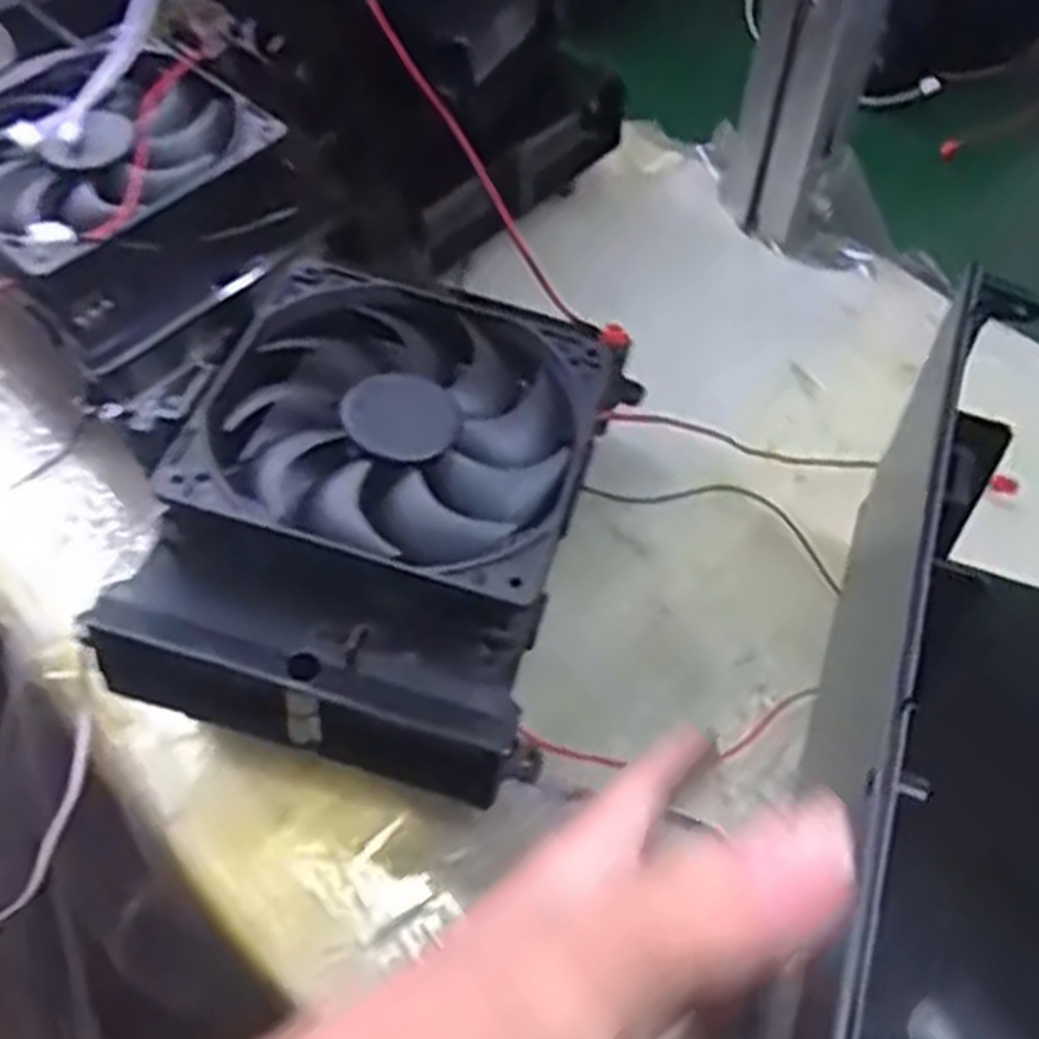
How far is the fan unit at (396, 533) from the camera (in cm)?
36.7
